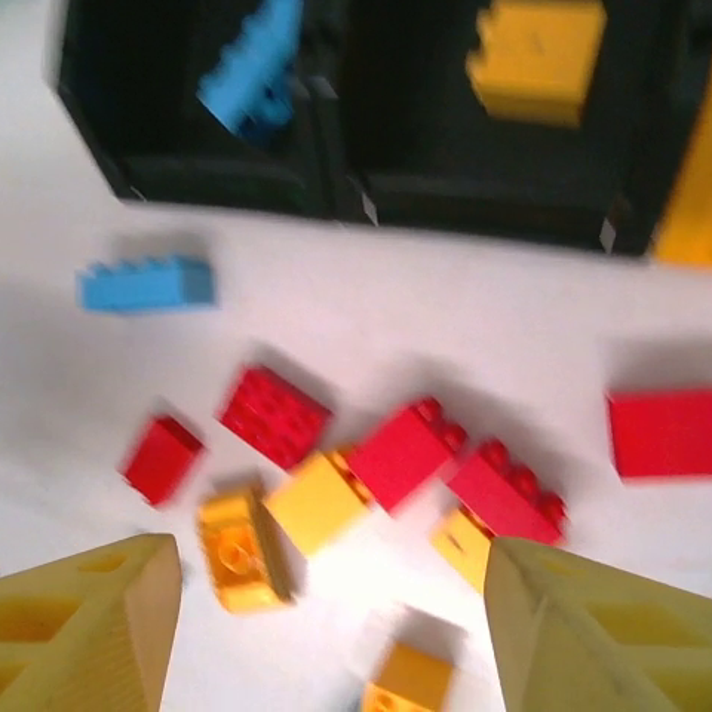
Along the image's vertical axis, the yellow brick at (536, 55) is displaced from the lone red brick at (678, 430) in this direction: up.
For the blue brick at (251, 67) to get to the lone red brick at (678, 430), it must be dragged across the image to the right.
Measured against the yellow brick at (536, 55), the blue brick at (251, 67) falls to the left in the image.
